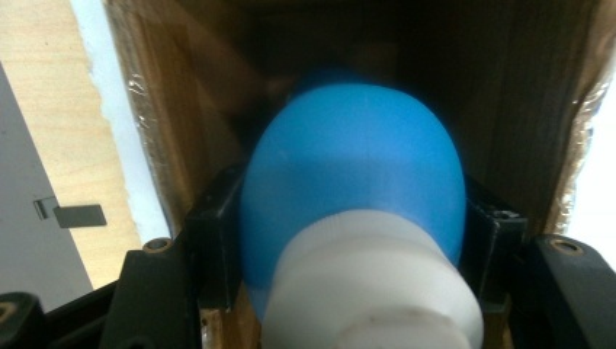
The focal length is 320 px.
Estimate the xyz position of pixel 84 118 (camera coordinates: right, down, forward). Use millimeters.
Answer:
(-185, -47, 259)

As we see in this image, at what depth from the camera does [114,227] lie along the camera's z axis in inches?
11.73

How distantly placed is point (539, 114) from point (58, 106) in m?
0.321

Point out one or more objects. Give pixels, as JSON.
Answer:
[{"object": "blue bulb", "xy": [352, 175]}]

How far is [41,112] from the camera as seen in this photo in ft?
0.853

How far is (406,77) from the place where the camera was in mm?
214

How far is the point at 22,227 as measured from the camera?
0.872 m

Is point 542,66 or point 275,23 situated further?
point 275,23

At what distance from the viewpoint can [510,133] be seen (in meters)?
0.096

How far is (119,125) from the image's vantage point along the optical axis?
249 millimetres

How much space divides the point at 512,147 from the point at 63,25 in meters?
0.298

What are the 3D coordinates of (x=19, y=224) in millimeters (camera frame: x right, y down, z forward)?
(-801, 138, 868)

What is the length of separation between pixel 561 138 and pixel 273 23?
7.88 inches

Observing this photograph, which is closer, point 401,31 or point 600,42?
point 600,42

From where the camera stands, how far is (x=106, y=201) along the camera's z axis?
0.945 feet

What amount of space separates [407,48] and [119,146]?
0.767ft

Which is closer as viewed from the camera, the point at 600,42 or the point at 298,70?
the point at 600,42

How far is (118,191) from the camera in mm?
283
